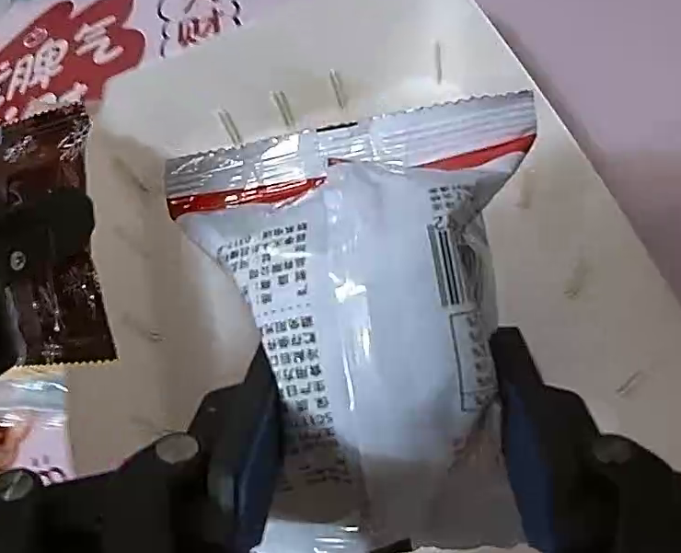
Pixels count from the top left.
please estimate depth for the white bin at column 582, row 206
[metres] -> 0.227 meters
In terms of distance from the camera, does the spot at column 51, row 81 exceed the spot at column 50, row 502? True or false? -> true
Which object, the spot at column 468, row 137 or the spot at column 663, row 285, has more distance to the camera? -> the spot at column 663, row 285
